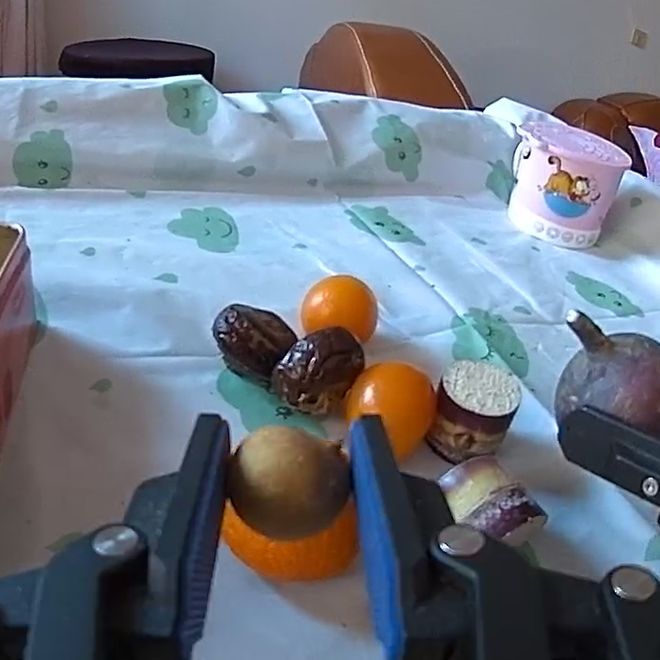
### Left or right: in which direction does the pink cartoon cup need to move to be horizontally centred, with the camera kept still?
left

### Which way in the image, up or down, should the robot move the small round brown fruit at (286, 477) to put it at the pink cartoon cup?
up

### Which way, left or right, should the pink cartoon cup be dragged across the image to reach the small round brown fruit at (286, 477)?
left

